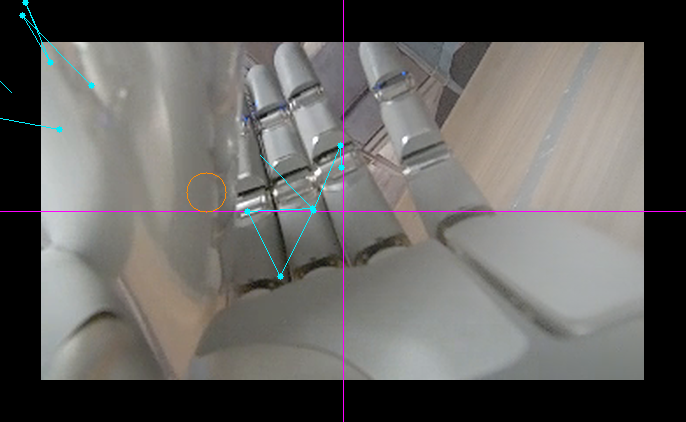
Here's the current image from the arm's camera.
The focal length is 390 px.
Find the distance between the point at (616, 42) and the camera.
Approx. 321 millimeters

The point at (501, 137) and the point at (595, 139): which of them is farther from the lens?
The point at (501, 137)

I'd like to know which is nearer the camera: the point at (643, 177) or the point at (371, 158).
The point at (643, 177)

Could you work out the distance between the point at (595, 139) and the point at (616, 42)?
Approx. 97 millimeters

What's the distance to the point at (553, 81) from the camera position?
Approx. 369 millimeters

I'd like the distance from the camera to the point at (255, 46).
Approx. 575 millimeters

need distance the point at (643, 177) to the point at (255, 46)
Approx. 497 millimeters

